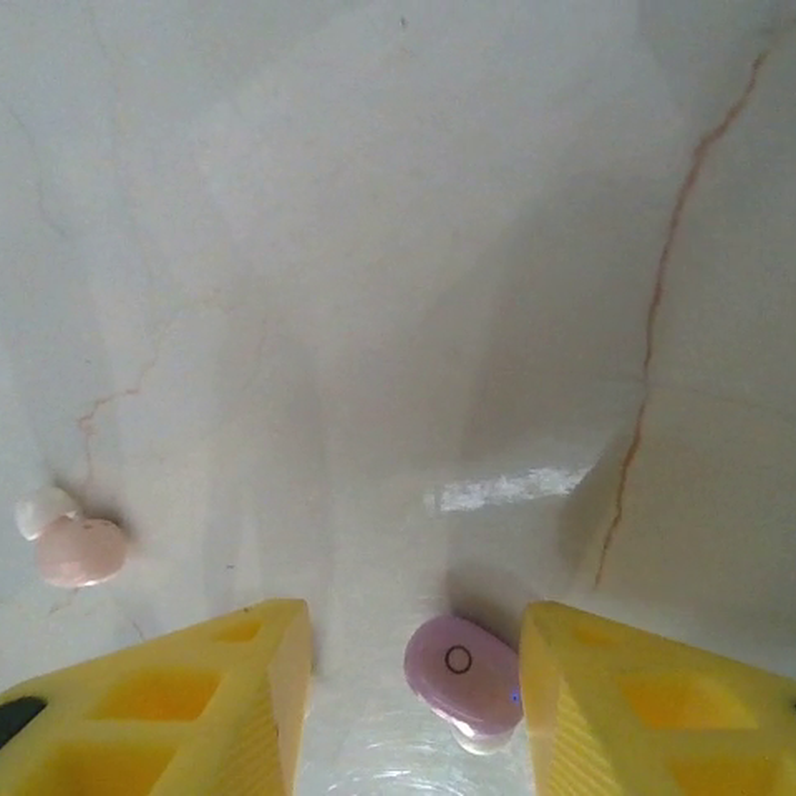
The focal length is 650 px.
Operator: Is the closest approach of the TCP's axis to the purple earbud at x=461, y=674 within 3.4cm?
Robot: yes
